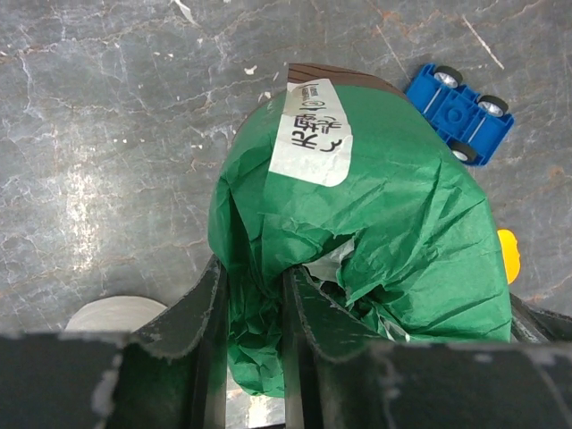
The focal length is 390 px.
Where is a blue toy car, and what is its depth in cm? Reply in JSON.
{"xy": [468, 116], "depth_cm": 34.8}
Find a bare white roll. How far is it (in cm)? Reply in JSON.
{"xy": [118, 313], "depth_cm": 31.5}
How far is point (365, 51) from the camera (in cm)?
34.3
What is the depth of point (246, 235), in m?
0.118
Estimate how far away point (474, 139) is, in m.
0.348
